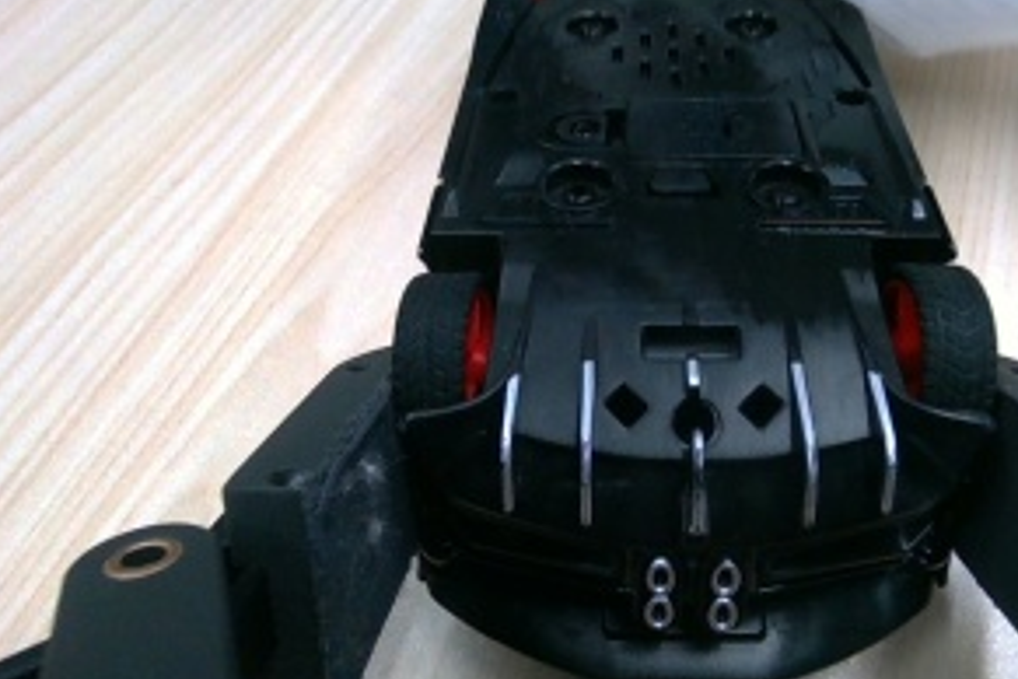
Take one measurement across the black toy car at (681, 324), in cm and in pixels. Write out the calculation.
Physical span ~ 6.2 cm
Opposite edges: (426, 254), (986, 409)
Apparent span = sqrt((986 - 426)**2 + (409 - 254)**2) = 581 px
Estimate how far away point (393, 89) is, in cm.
17.8
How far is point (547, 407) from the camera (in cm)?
7.2
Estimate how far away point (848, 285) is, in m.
0.080
